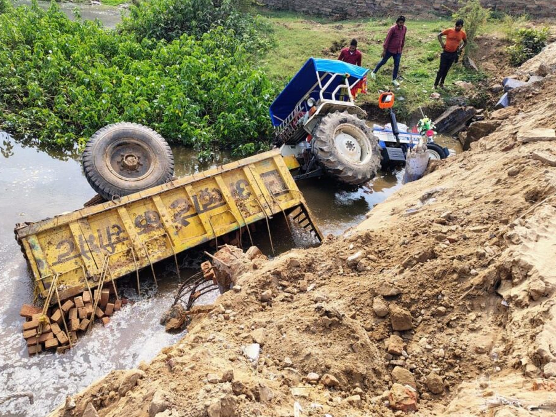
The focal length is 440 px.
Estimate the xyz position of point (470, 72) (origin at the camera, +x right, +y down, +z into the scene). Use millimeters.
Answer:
(5602, -3969, 12720)

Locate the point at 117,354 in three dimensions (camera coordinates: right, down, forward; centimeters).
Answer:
(-185, 168, 500)

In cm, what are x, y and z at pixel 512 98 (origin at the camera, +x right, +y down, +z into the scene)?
(554, -259, 1029)

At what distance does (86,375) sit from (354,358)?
10.0ft

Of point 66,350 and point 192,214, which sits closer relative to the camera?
point 66,350

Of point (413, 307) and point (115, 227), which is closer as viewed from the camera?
point (413, 307)

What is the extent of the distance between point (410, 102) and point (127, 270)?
8.95m

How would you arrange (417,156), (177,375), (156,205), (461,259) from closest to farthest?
(177,375) → (461,259) → (156,205) → (417,156)

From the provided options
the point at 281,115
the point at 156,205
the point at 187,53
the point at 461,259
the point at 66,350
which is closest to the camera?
the point at 461,259

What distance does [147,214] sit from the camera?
19.8 feet

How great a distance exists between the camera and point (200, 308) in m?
5.03

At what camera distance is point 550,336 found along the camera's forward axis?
2.92 m

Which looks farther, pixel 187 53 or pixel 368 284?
pixel 187 53

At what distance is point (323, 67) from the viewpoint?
8235 mm

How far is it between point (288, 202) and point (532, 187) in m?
3.39

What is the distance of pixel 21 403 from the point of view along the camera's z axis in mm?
4375

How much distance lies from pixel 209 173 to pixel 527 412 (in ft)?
16.2

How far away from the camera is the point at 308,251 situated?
5.28 m

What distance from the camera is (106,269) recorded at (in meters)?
5.56

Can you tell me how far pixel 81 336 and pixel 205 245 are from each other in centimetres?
215

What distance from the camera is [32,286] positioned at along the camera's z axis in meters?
5.81

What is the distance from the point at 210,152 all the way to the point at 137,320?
478cm

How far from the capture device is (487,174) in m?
6.00
